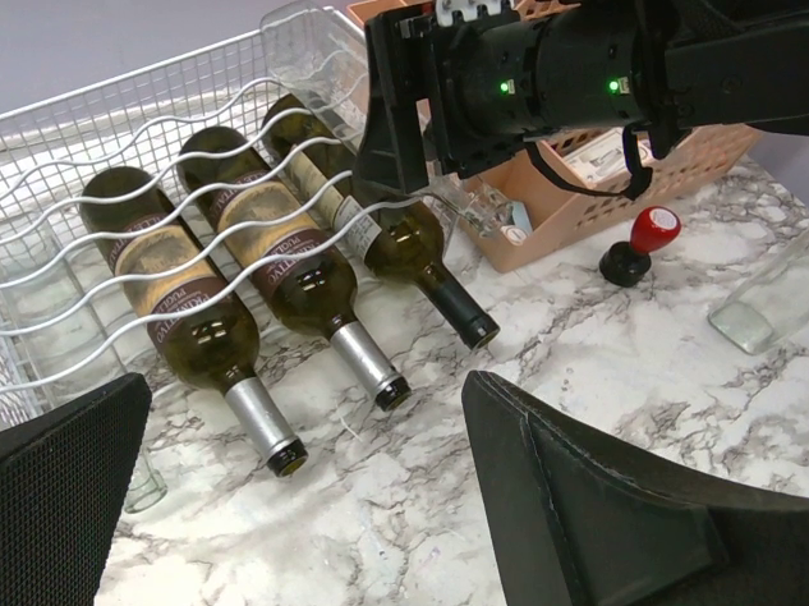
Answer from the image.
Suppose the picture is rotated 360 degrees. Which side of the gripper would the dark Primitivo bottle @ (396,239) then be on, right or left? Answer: right
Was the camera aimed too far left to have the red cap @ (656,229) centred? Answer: yes
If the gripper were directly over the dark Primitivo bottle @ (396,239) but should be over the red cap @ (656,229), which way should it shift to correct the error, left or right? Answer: right
